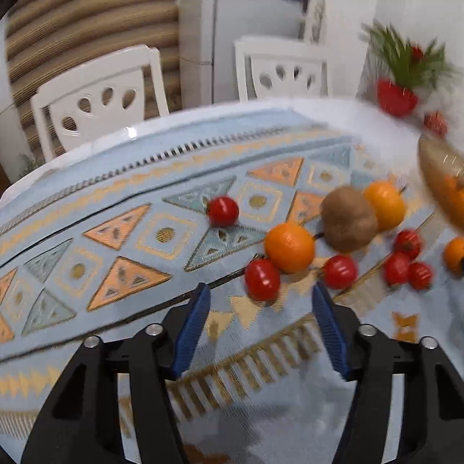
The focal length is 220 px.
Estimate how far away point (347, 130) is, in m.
0.417
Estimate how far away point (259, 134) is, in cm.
32.8
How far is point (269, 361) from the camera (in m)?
0.140
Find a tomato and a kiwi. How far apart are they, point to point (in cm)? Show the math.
Tomato: pixel (340, 270), depth ≈ 16.9 cm
Kiwi: pixel (348, 218), depth ≈ 17.9 cm
Gap in the image plane ≈ 4.4 cm
Depth gap = 17.9 - 16.9 = 1.0 cm
Total distance = sqrt(gap in the image plane^2 + depth gap^2) = sqrt(4.4^2 + 1.0^2) = 4.5 cm
